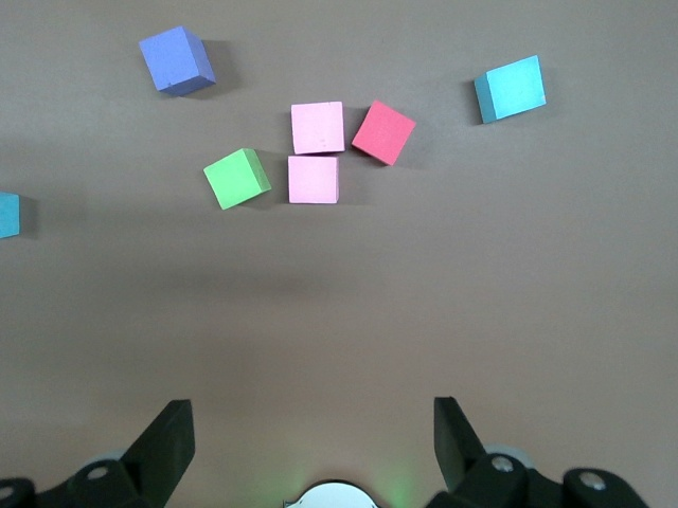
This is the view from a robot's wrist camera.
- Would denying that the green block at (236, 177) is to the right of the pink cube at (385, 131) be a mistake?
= no
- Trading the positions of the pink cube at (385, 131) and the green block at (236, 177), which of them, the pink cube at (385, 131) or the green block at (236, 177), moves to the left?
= the pink cube
